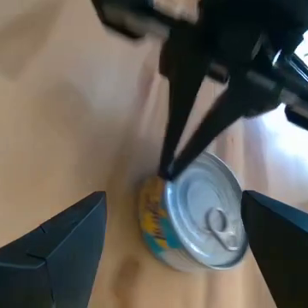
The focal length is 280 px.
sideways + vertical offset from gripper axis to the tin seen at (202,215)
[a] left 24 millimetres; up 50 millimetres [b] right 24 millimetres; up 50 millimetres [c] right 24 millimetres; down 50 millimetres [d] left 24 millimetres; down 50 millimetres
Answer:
c
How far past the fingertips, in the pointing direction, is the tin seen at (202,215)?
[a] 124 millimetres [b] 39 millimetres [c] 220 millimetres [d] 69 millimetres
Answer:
d
